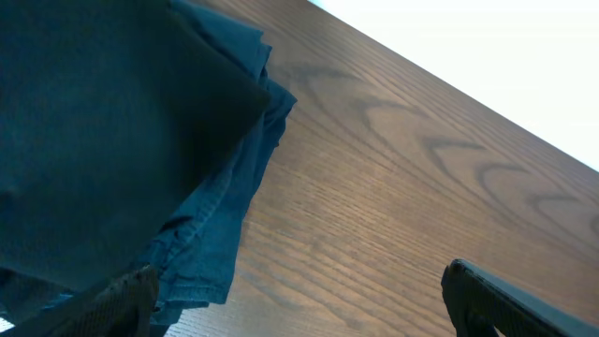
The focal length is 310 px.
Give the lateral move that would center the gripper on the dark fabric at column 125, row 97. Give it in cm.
Left 10.4 centimetres
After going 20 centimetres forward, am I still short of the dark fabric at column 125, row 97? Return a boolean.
False
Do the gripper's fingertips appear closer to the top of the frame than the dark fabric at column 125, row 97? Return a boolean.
False
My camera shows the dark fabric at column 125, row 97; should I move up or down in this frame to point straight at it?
Up
